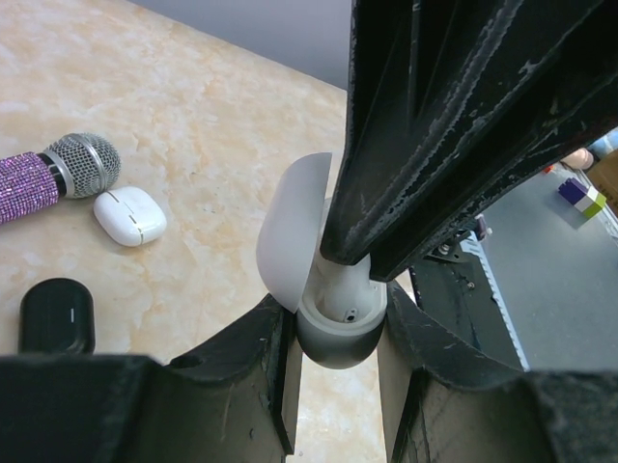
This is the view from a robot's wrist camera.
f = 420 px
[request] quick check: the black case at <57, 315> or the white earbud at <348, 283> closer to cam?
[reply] the white earbud
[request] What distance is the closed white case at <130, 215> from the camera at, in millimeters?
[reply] 336 millimeters
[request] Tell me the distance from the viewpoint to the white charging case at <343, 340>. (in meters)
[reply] 0.10 meters
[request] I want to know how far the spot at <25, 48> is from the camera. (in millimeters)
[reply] 450 millimeters
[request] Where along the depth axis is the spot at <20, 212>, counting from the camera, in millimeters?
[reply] 306 millimeters
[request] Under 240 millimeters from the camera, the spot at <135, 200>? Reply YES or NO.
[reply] NO
